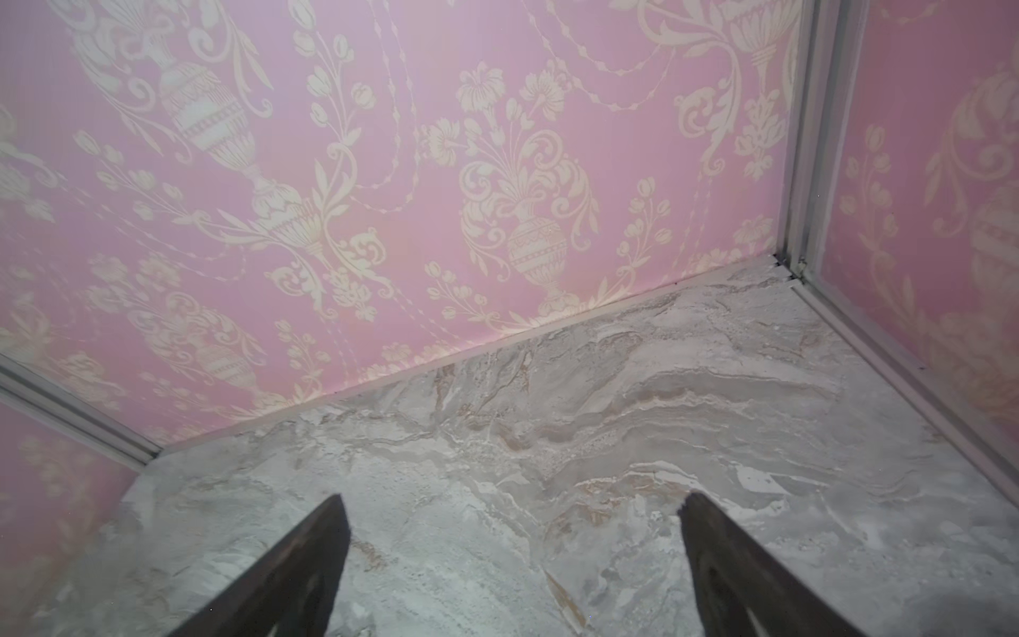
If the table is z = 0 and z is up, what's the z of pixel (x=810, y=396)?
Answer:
0.000 m.
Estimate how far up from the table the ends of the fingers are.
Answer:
0.261 m.
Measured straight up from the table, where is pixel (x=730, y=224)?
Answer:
0.049 m.
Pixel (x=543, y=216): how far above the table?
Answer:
0.150 m.
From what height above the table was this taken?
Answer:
0.353 m.
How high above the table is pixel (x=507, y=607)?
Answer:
0.000 m.
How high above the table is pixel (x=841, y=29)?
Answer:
0.226 m.
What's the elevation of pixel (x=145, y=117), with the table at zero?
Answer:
0.407 m.
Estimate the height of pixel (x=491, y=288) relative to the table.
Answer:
0.078 m.
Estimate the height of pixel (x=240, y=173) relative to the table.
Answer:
0.329 m.
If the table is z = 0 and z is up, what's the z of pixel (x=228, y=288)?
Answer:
0.217 m.
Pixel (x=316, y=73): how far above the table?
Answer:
0.373 m.
